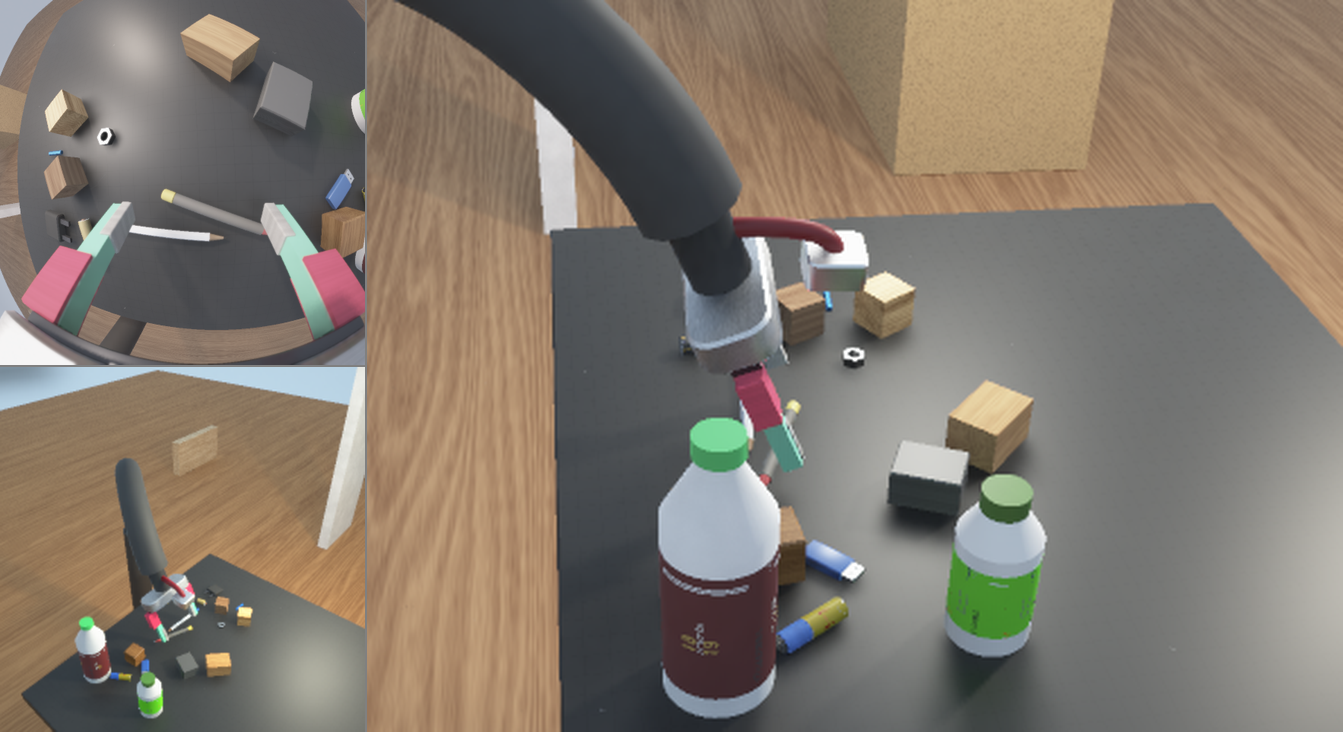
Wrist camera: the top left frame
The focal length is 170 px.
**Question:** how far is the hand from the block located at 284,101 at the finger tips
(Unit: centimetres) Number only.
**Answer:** 11

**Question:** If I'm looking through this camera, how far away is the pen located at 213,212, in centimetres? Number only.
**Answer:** 13

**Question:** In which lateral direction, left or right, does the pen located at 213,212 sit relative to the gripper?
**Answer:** right

